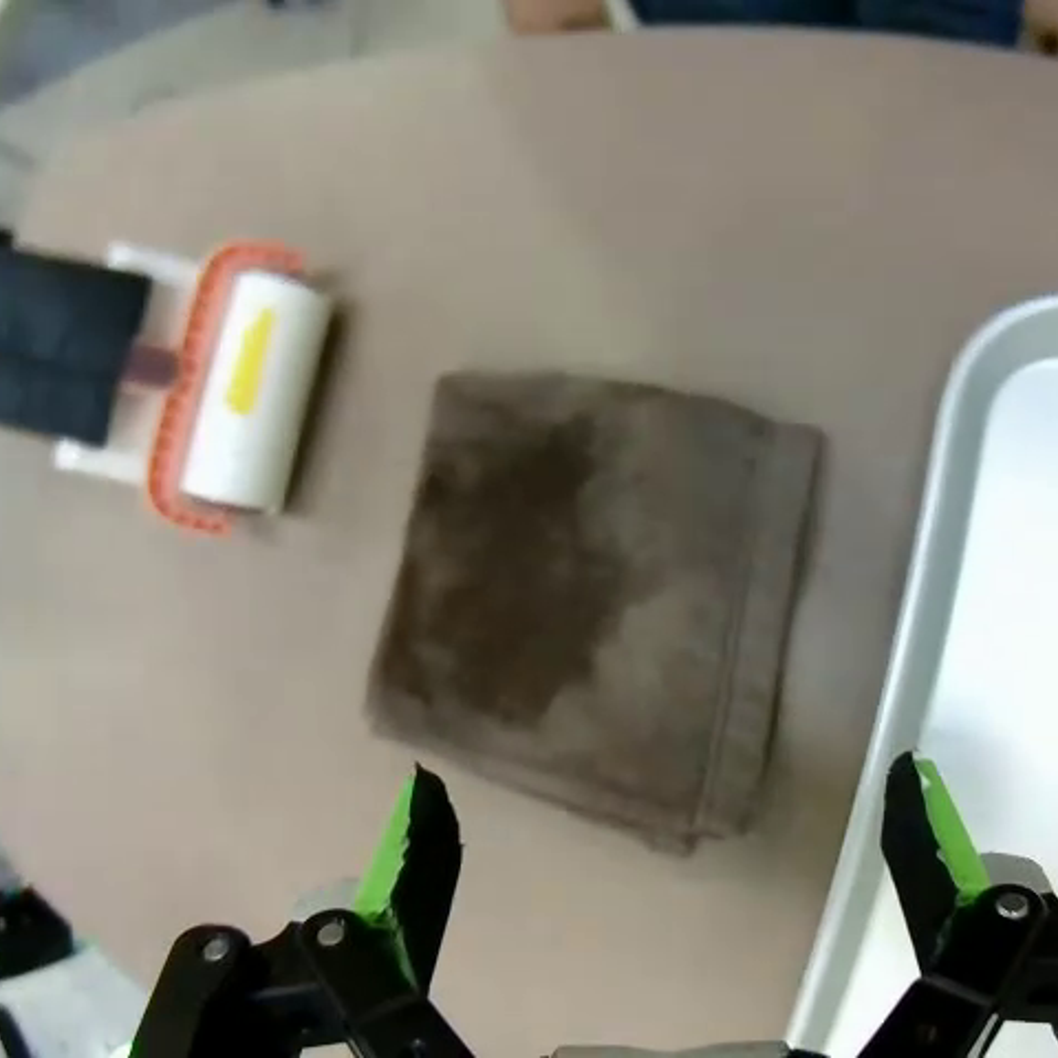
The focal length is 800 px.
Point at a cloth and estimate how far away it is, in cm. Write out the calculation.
Position in the image: (583, 596)
Edges: (550, 801), (647, 384)
Span in the image = √((647 - 550)² + (801 - 384)²) = 428 px
Real span ≈ 17.7 cm
Depth = focal length × real span / span in the image = 800 × 17.7 / 428 = 33.1 cm
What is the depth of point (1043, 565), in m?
0.24
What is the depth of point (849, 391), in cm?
28.3
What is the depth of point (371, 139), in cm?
42.5
